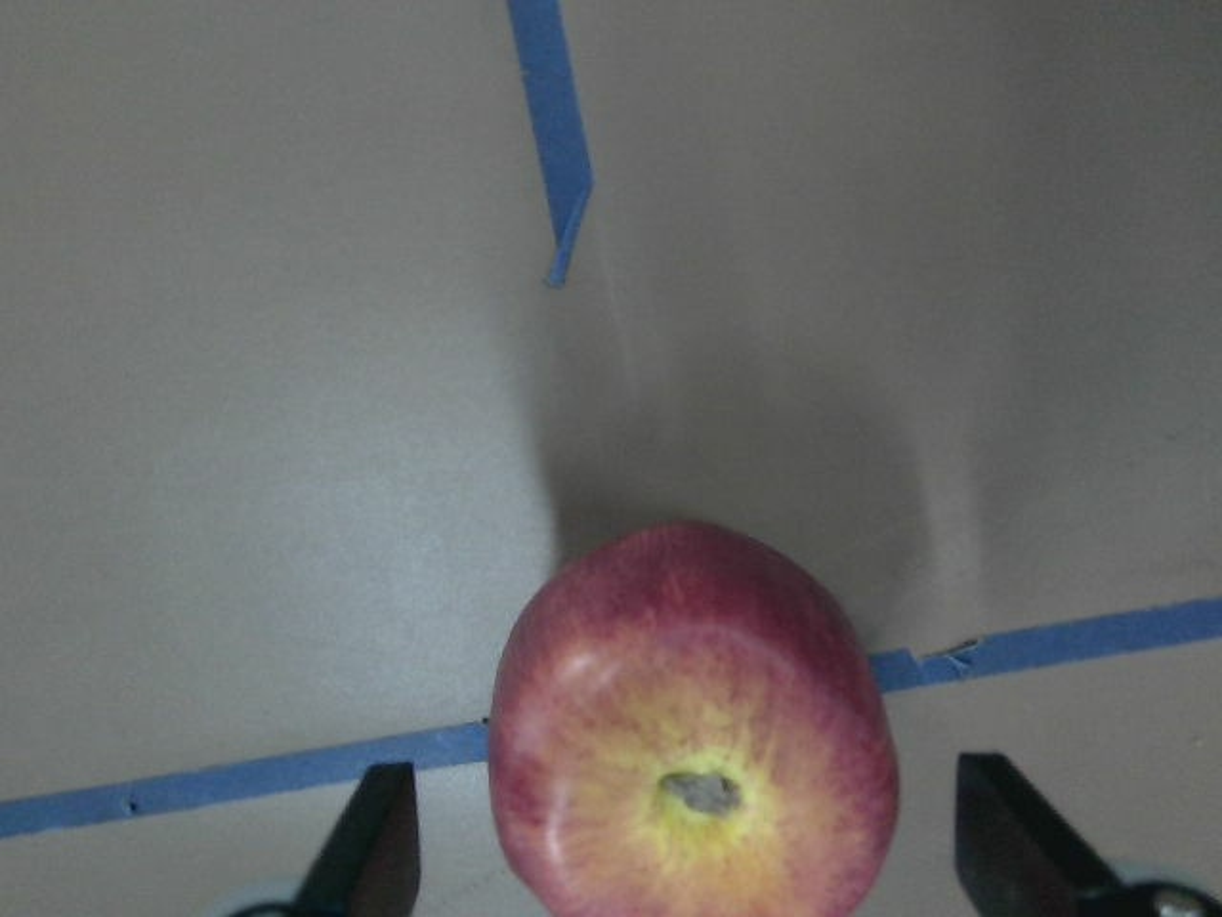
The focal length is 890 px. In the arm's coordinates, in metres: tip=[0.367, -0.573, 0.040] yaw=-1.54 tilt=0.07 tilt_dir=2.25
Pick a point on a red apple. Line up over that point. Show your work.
Red apple: pixel (694, 753)
Where the gripper would land: (680, 778)
Offset right in the image ≈ 0.001 m
Offset up in the image ≈ 0.014 m
Image right, in the arm's axes = (cos(yaw), sin(yaw)) = (cos(-1.54), sin(-1.54)) = (0.031, -1.000)
Image up, in the arm's axes = (-sin(yaw), cos(yaw)) = (1.000, 0.031)
Move = offset right · image right + offset up · image up = 0.001 · (0.031, -1.000) + 0.014 · (1.000, 0.031) = (0.014, -0.001) m
Target = tip + move = (0.367, -0.573) + (0.014, -0.001) = (0.381, -0.574) m
Length of the move = √(0.014² + (-0.001)²) = 0.014 m
Lined up already (within 0.02 m)? 0.014 < 0.02, so yes
